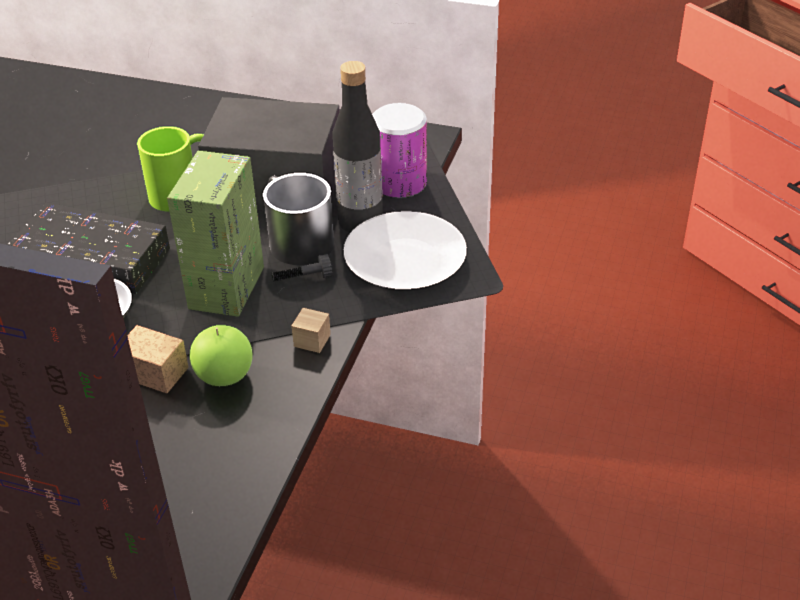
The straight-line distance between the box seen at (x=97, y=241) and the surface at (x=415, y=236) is 1.3 ft.
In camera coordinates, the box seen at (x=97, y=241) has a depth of 4.7 ft.
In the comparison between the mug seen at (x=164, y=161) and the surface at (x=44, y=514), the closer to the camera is the surface at (x=44, y=514).
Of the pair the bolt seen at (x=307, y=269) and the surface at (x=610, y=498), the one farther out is the surface at (x=610, y=498).
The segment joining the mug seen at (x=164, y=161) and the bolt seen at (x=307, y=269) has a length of 0.8 ft.
